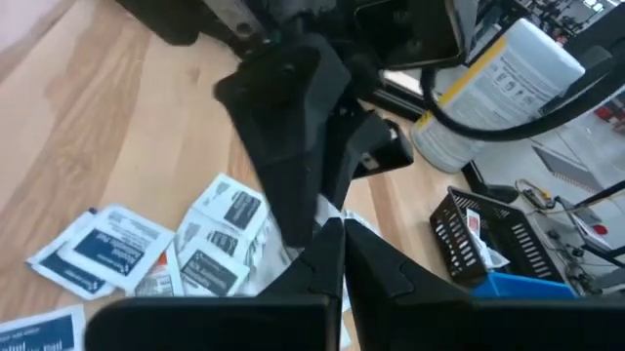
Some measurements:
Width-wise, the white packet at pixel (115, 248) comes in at 50 millimetres.
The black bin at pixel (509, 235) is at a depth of 443 millimetres.
